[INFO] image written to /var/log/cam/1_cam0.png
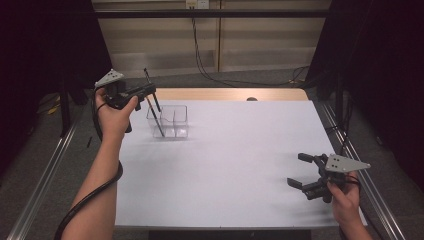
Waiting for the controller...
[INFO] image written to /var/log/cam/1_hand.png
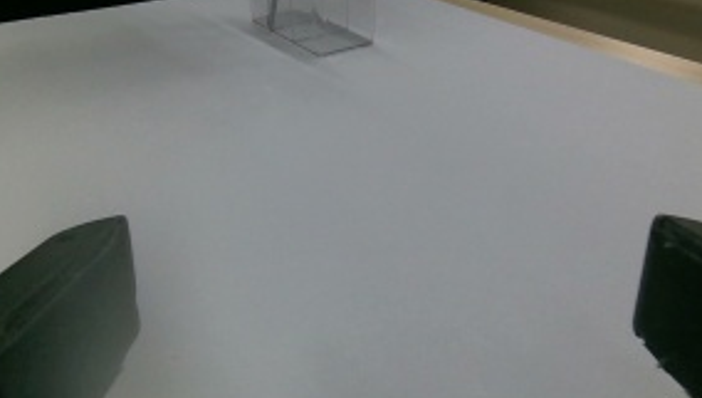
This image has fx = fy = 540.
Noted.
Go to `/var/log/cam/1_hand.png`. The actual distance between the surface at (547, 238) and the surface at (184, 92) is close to 10.7 inches.
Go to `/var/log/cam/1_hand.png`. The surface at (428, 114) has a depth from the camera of 13.9 inches.
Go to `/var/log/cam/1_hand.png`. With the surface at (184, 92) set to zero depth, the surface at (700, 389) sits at -12.1 inches.
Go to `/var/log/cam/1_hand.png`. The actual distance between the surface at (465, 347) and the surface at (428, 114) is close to 7.6 inches.
